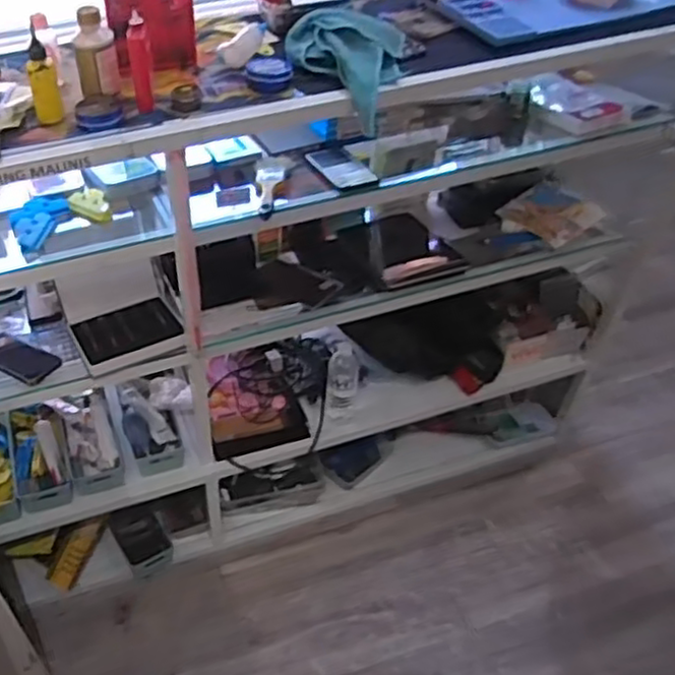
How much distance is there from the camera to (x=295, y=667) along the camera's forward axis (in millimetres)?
1436

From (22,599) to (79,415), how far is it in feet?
1.461

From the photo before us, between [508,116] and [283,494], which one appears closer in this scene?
[508,116]

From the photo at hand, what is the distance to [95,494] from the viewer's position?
52.76 inches

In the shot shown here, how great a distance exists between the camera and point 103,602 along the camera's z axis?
1473mm

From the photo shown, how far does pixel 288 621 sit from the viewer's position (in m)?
1.507

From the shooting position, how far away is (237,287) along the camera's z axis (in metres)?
1.437

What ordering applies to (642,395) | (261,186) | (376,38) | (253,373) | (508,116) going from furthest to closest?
1. (642,395)
2. (253,373)
3. (508,116)
4. (261,186)
5. (376,38)

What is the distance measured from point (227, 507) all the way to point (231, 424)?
0.864 ft

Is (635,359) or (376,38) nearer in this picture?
(376,38)

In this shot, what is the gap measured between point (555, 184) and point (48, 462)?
115.7 centimetres

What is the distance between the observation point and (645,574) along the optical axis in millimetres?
1632

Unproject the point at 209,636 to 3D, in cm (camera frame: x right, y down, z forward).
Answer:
(-27.7, 63.1, 148.8)

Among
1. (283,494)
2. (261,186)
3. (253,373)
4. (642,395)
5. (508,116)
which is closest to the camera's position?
(261,186)

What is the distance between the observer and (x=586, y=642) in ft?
5.034

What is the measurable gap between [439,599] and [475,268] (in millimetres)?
705

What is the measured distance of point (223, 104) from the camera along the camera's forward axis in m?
0.930

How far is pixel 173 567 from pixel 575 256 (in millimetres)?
1094

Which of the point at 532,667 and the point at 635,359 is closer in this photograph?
the point at 532,667

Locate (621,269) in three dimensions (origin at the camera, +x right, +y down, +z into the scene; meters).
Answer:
(0.574, -0.144, 1.620)

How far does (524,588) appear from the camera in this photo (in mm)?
1611

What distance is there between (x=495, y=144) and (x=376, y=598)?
962 millimetres

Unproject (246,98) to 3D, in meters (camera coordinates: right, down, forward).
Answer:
(-0.127, -0.322, 0.942)
